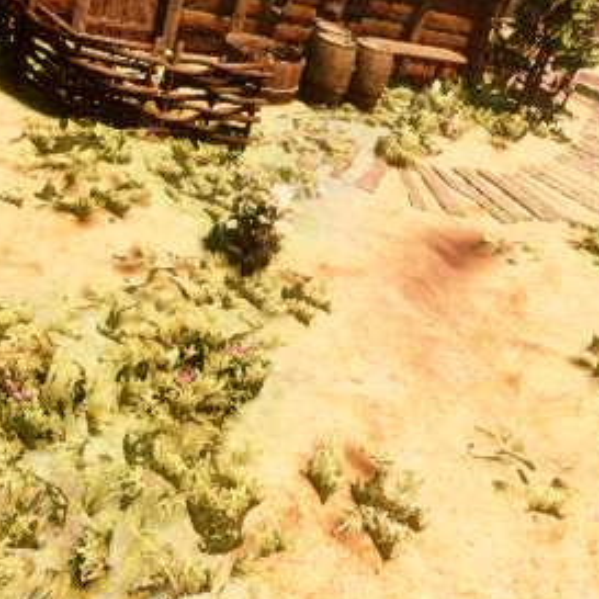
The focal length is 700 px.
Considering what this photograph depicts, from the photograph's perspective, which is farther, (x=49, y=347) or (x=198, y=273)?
(x=198, y=273)

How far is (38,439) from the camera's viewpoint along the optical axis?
13.2 feet

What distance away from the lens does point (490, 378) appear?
6054 mm

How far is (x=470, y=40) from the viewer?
14.1m

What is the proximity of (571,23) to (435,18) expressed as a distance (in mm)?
2732

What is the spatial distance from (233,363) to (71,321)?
1.13 metres

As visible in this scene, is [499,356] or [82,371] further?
[499,356]

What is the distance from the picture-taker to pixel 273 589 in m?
3.94

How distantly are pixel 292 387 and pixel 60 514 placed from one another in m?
1.95

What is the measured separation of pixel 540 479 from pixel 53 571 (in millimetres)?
3299

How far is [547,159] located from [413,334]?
7.34m

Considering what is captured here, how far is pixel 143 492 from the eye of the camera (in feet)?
13.0

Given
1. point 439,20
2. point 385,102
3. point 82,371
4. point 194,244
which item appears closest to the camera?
point 82,371

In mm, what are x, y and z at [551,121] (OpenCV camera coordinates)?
(5430, -3829, 14491)

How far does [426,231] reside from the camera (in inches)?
319

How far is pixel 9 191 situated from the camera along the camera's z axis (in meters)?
6.05

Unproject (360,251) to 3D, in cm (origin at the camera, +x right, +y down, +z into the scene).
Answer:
(64, -53, 723)

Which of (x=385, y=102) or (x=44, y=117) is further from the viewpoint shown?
(x=385, y=102)

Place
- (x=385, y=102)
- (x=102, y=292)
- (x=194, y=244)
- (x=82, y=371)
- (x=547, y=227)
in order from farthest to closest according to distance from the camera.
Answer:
(x=385, y=102), (x=547, y=227), (x=194, y=244), (x=102, y=292), (x=82, y=371)

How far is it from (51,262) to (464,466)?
337 cm

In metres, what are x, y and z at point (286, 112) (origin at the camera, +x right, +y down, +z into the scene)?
(-0.18, -2.74, 9.92)

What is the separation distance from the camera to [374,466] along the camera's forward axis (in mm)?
4845

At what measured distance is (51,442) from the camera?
4033 millimetres
